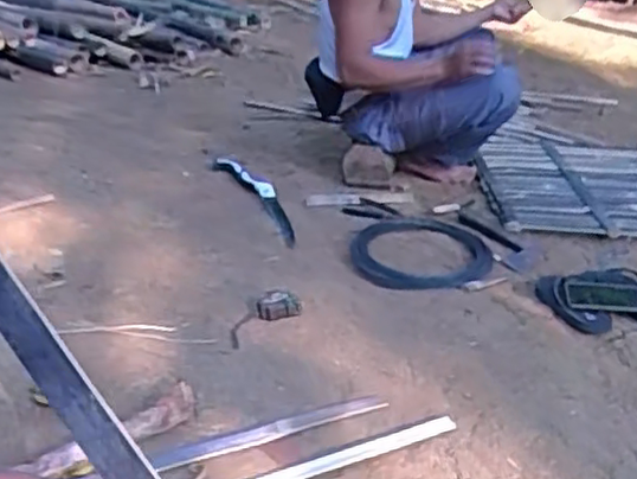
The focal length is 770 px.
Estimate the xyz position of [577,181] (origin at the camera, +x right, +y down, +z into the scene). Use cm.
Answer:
(77.2, -17.3, 226.4)

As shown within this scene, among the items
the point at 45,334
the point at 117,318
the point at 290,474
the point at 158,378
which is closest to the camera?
the point at 45,334

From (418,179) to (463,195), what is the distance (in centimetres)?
14.0

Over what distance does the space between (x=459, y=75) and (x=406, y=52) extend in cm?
25.5

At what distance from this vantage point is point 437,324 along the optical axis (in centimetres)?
154.9

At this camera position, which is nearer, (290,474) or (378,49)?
(290,474)

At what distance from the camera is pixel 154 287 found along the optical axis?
5.789ft

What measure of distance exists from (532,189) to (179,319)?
110.8cm

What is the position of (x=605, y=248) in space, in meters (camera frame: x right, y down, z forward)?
(0.720, 0.018, 1.876)

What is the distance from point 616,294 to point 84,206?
1.426 metres

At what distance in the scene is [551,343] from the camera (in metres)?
1.480

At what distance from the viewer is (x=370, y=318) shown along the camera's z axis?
5.224 feet

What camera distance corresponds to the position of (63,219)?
7.217ft

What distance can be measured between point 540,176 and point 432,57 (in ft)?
1.546

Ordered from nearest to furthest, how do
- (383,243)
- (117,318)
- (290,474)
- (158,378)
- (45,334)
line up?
(45,334), (290,474), (158,378), (117,318), (383,243)

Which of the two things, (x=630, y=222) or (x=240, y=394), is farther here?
(x=630, y=222)

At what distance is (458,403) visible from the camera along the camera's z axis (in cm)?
133.4

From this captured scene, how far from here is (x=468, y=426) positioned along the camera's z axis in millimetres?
1283

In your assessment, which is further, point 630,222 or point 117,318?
point 630,222

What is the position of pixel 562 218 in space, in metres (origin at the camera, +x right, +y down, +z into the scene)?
(0.646, -0.057, 2.000)

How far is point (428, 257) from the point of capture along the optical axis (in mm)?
1876

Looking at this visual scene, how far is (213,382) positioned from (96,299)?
42.5 centimetres

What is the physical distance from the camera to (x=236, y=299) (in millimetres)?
1691
